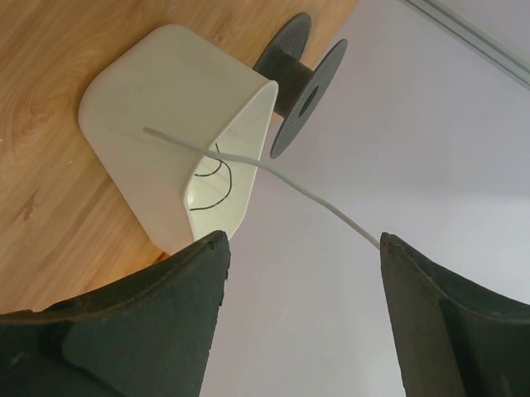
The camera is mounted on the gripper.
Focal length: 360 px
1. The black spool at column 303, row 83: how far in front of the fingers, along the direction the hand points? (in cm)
The fingertips would draw even with the black spool at column 303, row 83 after a forward move of 30.0 centimeters.
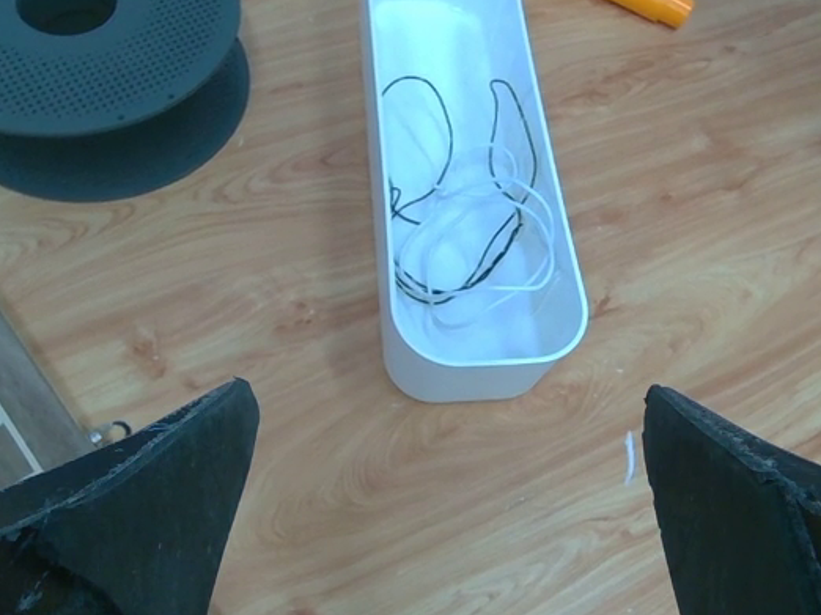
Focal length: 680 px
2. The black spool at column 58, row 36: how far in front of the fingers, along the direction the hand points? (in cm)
The fingertips would draw even with the black spool at column 58, row 36 after a forward move of 28.9 centimeters.
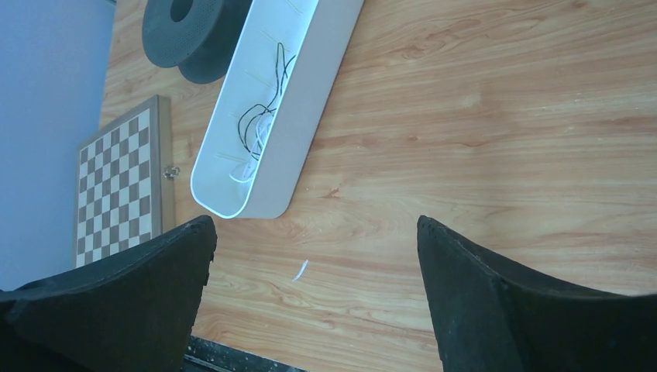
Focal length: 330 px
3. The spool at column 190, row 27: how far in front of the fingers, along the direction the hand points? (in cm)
The fingertips would draw even with the spool at column 190, row 27 after a forward move of 39.6 centimeters.
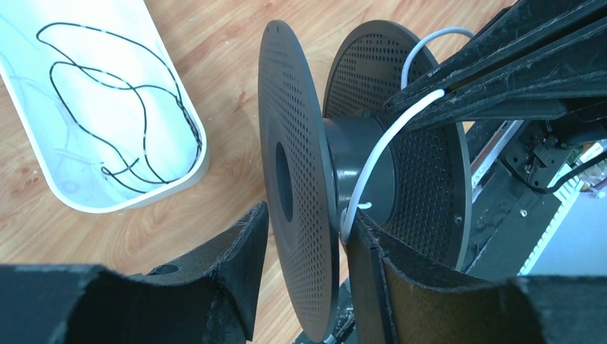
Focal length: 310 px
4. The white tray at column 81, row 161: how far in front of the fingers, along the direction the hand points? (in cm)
The fingertips would draw even with the white tray at column 81, row 161 after a forward move of 8.2 centimeters.
